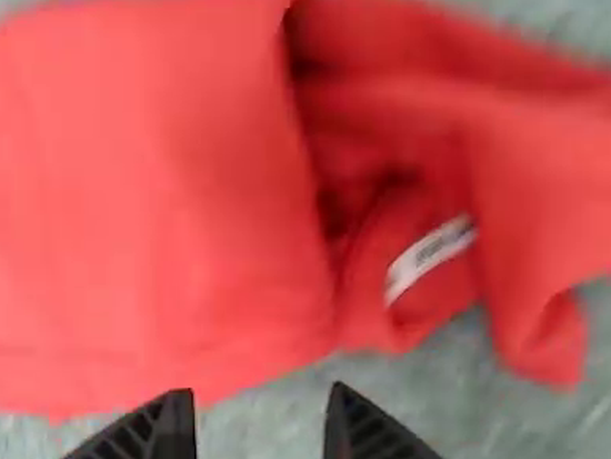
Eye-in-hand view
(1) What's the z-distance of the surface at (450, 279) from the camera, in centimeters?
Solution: about 24.5 centimeters
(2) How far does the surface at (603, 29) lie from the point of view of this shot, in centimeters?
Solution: about 25.3 centimeters
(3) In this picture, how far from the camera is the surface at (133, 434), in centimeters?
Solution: about 11.2 centimeters
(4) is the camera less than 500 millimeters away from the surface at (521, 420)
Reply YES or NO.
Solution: YES
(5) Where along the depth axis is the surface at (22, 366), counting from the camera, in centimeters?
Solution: about 23.5 centimeters
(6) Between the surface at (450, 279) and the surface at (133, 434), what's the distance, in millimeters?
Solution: about 154 millimeters
